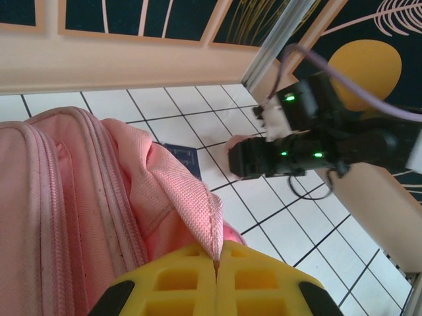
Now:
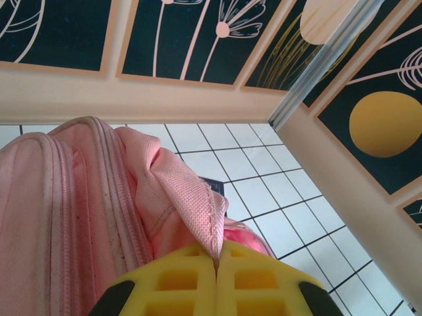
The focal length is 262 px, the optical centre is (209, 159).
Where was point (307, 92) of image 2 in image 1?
[280, 47]
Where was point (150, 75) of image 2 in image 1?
[102, 31]
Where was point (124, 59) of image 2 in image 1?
[66, 10]
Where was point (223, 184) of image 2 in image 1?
[196, 150]
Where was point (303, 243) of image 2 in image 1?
[283, 205]
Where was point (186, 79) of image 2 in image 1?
[145, 35]
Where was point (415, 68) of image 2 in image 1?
[392, 12]
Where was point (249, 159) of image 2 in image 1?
[223, 123]
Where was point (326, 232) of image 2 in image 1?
[305, 191]
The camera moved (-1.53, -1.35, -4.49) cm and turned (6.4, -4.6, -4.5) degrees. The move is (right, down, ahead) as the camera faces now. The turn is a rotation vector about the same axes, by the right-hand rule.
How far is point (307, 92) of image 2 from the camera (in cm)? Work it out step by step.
Match in image 1: (280, 47)
Lens distortion: small
Without the rotation = (280, 47) rotated by (-6.4, 4.6, 4.5) degrees = (307, 84)
Disparity in y = 84 - 92 = -8 px, too small to triangulate
Depth: about 85.0 cm
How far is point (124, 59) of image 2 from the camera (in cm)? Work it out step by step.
Match in image 1: (66, 10)
Lens distortion: small
Without the rotation = (66, 10) rotated by (-6.4, 4.6, 4.5) degrees = (109, 42)
Disparity in y = 42 - 59 = -17 px
Pixels from centre = 42 - 159 = -117 px
Depth = (focal length * move down - pixels from centre * move ahead) / disparity = (262 * (-1.35) - (-117) * (-4.49)) / (-17) = (-353.7 - 525.33) / (-17) = -879.03 / (-17) = 51.7 cm
